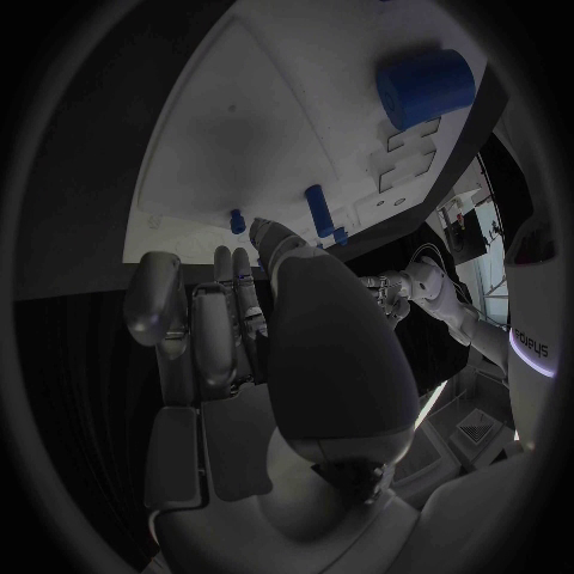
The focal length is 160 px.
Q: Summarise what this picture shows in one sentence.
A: A wide-angle view from a robot's wrist shows its grey hand reaching toward blue cylindrical pieces on a pale surface, with another robotic hand and part of a robot's white body to the right.
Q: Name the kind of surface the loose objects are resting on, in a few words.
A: A pale, flat board or tabletop
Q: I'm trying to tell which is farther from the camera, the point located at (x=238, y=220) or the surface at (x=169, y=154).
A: the point located at (x=238, y=220)
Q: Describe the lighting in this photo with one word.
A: Dim
